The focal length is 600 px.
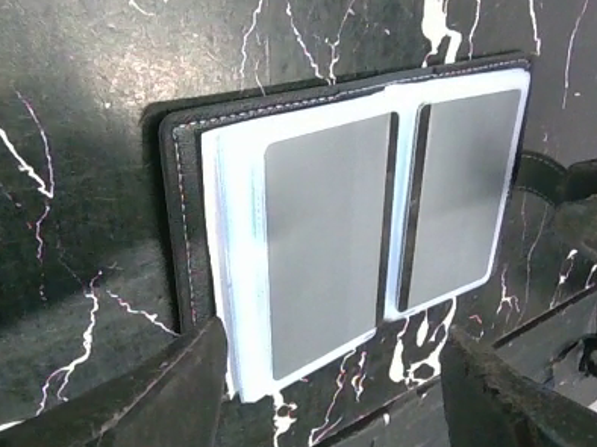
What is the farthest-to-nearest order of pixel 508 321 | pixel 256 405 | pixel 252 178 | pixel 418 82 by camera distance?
pixel 508 321
pixel 256 405
pixel 418 82
pixel 252 178

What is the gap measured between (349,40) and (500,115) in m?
0.076

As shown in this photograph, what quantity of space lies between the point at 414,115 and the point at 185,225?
8.4cm

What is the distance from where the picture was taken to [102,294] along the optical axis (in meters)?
0.169

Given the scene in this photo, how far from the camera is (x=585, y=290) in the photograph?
14.47 inches

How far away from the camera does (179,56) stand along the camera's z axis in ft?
0.512

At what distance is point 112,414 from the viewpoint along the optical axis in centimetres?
8.6

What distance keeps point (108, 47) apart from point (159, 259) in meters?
0.060

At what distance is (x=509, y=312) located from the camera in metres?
0.317

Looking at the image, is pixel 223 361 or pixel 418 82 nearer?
pixel 223 361

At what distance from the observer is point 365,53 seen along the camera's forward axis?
0.190m

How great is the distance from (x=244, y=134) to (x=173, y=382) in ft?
0.258

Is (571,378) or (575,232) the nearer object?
(575,232)

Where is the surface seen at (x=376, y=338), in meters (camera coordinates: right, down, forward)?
(0.034, 0.050, 0.254)

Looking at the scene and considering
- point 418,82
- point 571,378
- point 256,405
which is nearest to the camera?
point 418,82

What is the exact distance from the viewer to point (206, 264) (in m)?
0.179

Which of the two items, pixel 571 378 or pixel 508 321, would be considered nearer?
pixel 508 321

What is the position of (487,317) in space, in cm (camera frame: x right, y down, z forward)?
(9.9, 4.9, 30.5)

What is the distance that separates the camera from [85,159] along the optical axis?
15.2 centimetres

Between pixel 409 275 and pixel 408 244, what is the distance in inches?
0.59

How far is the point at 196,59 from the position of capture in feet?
0.520

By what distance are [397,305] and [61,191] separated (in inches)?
5.29

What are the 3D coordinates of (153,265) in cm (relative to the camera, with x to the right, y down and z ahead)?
(-4.2, 1.2, 17.5)
